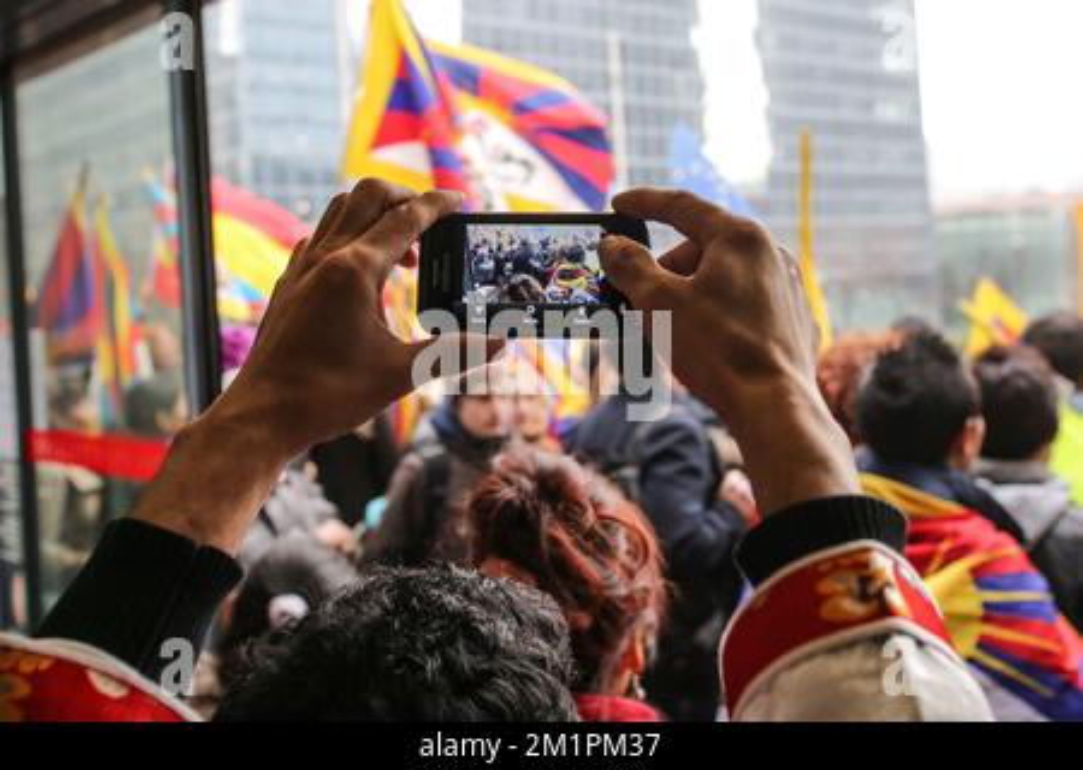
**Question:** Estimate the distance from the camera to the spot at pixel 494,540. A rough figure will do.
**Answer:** Approximately 1154 mm.

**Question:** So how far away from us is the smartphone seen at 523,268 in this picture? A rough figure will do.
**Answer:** Approximately 929 mm.

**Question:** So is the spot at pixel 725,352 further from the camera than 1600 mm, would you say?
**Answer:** No.

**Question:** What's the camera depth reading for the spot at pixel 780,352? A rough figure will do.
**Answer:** Approximately 656 mm.

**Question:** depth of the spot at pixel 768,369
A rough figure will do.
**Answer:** Approximately 650 mm.

